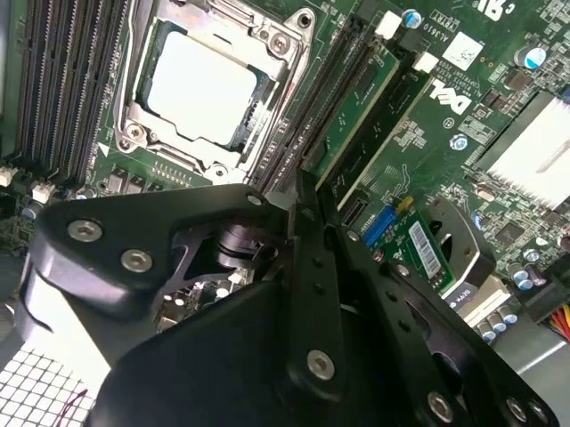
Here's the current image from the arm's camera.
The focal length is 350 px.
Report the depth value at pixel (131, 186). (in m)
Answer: Estimated at 0.190 m.
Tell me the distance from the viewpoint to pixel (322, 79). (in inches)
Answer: Roughly 6.3 in from the viewpoint.
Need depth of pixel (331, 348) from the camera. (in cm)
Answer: Roughly 6.9 cm.
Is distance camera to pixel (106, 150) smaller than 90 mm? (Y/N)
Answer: N
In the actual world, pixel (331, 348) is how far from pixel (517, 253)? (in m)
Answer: Just about 0.185 m.
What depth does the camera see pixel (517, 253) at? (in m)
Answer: The camera is 0.203 m from pixel (517, 253).
